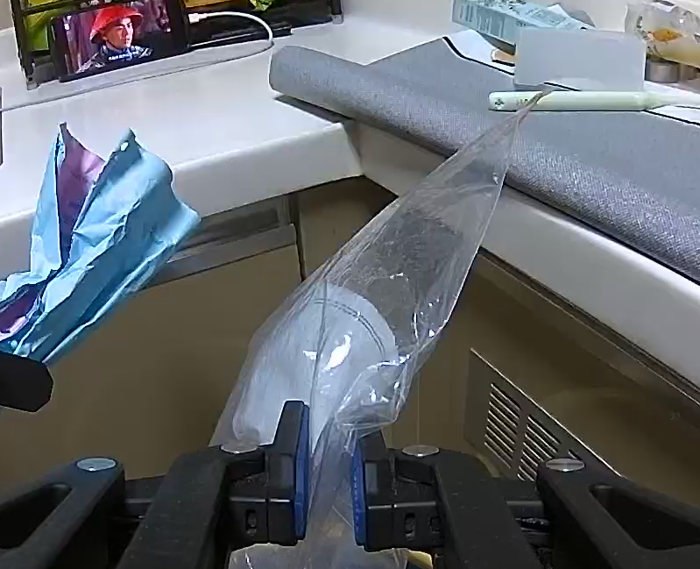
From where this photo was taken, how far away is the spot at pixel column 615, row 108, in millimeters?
Looks like 411 mm.
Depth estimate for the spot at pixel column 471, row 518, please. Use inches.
It's 3.0 in away.
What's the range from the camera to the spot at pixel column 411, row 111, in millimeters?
Depth: 361 mm.
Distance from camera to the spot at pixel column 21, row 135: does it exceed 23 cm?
yep
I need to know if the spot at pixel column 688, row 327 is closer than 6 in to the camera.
nope
